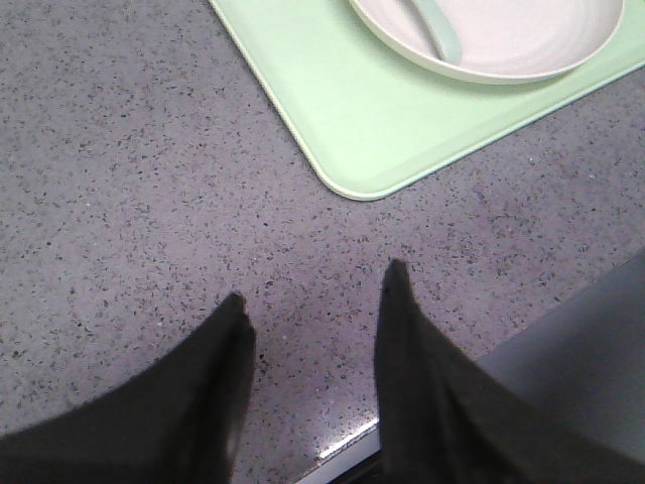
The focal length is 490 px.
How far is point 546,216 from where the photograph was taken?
329 mm

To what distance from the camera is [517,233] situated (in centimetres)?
32.1

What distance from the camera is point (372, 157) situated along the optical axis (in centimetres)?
33.1

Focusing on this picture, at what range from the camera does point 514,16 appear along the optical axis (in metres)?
0.395

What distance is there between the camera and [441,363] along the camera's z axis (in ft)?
0.288

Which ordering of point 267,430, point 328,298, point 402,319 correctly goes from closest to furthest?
point 402,319
point 267,430
point 328,298

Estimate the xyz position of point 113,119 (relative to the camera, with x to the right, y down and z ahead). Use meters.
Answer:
(-0.136, -0.065, 0.323)

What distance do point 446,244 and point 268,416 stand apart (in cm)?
14.8

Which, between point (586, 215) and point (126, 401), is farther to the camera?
point (586, 215)

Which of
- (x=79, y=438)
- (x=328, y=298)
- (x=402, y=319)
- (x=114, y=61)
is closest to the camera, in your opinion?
(x=79, y=438)

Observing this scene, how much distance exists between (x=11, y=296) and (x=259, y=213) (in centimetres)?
14.3

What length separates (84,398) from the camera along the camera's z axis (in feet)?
0.843

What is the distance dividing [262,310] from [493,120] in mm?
210

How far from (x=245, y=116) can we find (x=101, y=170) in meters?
0.097

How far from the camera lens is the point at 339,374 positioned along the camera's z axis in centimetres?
27.5

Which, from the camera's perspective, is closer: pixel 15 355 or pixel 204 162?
pixel 15 355

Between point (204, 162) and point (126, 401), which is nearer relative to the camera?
point (126, 401)

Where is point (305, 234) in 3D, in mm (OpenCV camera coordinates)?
(-11, 9, 306)

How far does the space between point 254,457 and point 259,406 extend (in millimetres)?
24

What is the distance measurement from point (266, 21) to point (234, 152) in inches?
4.45

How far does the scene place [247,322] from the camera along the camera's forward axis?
111mm

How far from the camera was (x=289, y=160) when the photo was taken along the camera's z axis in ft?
1.067

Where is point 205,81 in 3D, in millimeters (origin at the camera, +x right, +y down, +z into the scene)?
(-82, -96, 342)
